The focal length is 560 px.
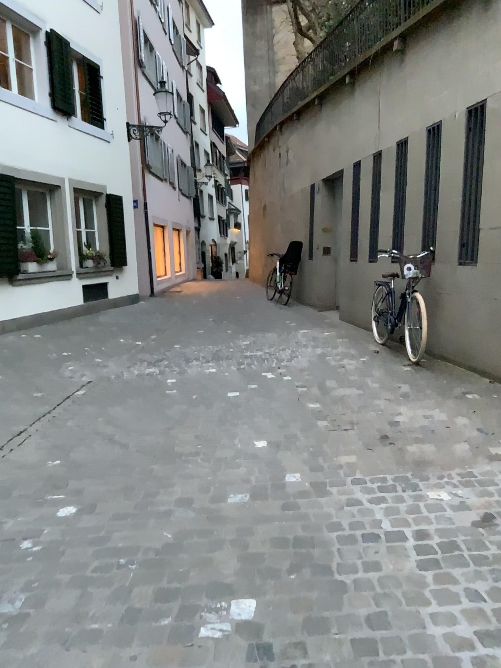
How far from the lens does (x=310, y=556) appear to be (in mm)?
2232

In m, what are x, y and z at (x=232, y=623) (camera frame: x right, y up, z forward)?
(-0.06, -1.00, 1.88)

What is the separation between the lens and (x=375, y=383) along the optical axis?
4.64 meters

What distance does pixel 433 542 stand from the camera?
2246 mm

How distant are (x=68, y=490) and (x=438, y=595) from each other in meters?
1.98

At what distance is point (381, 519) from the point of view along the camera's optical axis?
2463mm

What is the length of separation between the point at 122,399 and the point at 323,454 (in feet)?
6.85

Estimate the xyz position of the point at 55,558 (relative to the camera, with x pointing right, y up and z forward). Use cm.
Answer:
(-83, -98, 236)

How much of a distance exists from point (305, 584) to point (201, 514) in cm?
74

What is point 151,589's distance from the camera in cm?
209

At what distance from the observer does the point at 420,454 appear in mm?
3145

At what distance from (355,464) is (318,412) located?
971 millimetres

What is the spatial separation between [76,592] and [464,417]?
264 cm

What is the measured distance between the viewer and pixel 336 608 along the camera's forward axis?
6.27 ft

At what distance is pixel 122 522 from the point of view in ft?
8.63

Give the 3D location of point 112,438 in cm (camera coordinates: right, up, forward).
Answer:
(-94, -76, 380)

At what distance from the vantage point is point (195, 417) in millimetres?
4113
